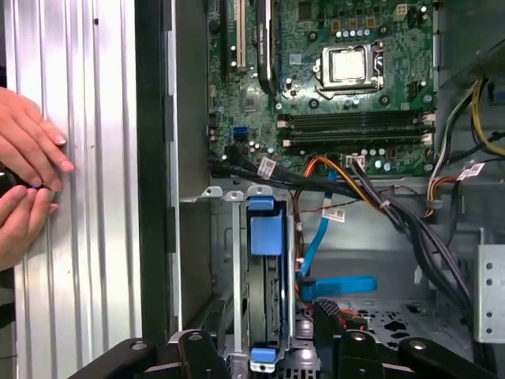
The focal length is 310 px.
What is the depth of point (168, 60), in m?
0.215
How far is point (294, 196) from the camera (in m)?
0.300
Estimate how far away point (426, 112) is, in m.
0.318
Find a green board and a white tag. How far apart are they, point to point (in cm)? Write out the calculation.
Green board: pixel (239, 103), depth ~ 36.0 cm
White tag: pixel (267, 165), depth ~ 28.4 cm
Gap in the image plane ~ 8.4 cm
Depth gap = 36.0 - 28.4 = 7.6 cm
Straight-line distance = sqrt(gap in the image plane**2 + depth gap**2) = sqrt(8.4**2 + 7.6**2) = 11.3 cm
